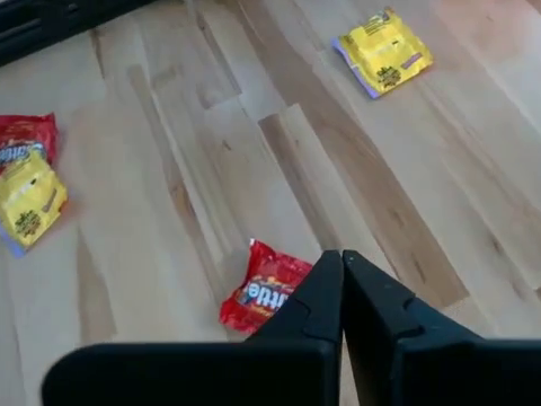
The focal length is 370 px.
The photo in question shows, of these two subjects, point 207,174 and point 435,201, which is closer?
point 435,201

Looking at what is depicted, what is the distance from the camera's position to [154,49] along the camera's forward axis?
16.74 inches

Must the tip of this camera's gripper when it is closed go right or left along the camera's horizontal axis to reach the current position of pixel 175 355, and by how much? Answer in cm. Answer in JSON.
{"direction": "left", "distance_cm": 3.2}

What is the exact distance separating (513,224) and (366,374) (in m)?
0.273

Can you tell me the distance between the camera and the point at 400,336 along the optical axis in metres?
0.058

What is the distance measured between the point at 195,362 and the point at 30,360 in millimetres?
363

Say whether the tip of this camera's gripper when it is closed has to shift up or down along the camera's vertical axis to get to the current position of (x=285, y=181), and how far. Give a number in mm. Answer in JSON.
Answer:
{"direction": "up", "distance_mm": 39}

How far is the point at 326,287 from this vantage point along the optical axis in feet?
0.257

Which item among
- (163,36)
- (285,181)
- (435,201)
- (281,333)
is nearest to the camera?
(281,333)

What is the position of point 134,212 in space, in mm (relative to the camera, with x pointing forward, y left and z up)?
(354, 124, -9)

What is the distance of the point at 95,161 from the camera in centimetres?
38.4

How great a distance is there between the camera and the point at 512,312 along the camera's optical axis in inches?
10.17

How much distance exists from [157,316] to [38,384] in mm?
106

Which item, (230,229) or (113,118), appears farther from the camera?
(113,118)

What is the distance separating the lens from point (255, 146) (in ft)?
1.165

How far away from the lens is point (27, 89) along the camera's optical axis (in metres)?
0.438

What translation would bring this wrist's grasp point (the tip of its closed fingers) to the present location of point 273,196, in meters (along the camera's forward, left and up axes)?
(0.225, 0.019, 0.024)

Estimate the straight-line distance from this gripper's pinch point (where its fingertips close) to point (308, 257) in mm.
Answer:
201

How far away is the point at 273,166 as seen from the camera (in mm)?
343

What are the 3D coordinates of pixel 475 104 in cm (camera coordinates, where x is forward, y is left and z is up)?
(32.5, -19.3, 9.3)

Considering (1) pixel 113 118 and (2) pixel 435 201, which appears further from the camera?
(1) pixel 113 118

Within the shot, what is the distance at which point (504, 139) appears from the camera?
0.307 m

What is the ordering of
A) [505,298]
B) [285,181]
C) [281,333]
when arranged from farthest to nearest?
[285,181], [505,298], [281,333]

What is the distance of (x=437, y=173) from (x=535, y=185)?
82 mm

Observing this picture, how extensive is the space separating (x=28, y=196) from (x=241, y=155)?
203 mm

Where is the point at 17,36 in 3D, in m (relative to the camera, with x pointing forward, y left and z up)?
(0.448, 0.286, 0.189)

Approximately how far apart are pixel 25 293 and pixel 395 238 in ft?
1.074
